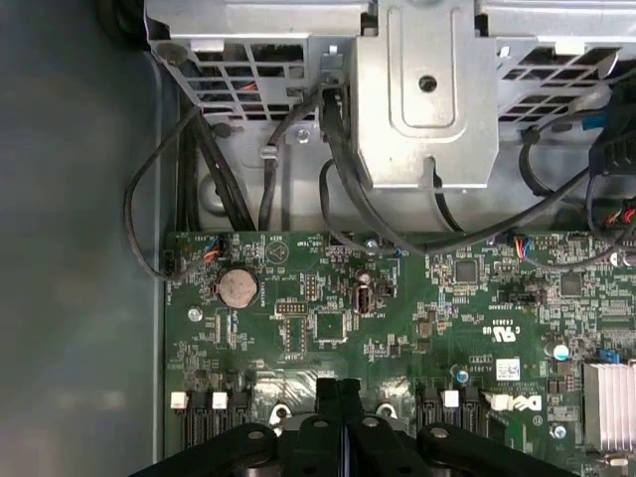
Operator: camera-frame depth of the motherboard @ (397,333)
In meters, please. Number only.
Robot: 0.212
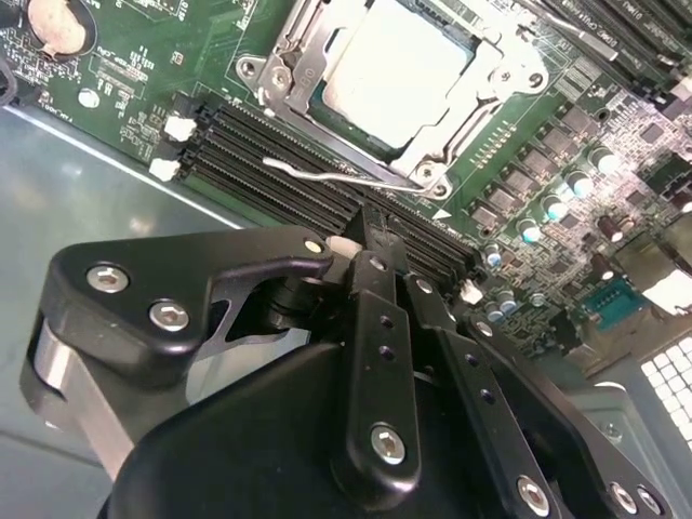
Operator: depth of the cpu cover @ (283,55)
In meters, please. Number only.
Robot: 0.157
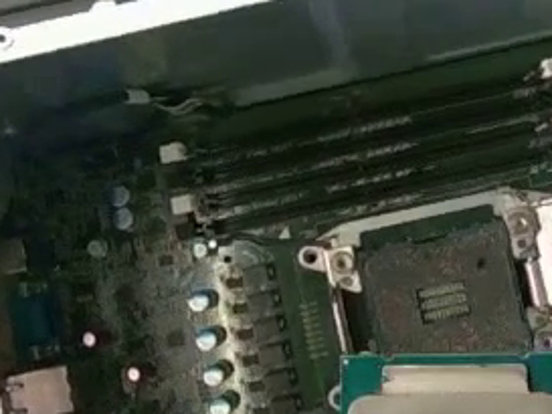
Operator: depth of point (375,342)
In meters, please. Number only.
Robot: 0.308
